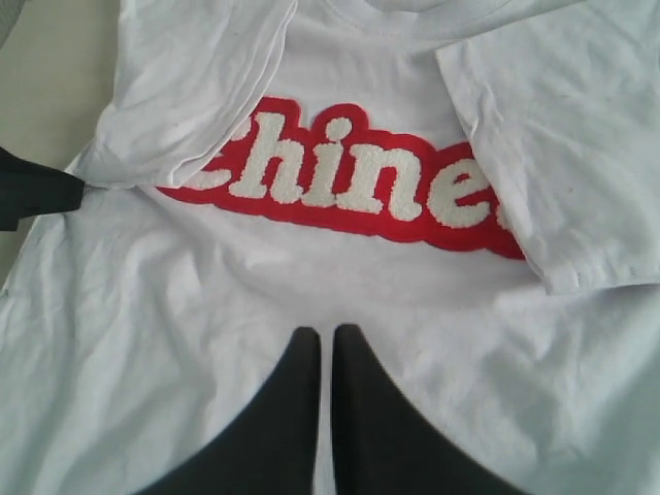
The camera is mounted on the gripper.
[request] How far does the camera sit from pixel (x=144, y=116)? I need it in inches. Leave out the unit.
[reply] 13.7
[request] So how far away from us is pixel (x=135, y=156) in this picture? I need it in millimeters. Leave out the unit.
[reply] 339
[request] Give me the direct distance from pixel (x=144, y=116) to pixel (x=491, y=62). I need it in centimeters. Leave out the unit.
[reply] 22.5
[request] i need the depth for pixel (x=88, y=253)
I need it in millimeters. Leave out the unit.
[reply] 332
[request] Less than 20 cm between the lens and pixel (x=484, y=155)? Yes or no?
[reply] no
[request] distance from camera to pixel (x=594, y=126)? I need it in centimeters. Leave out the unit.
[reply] 25.4
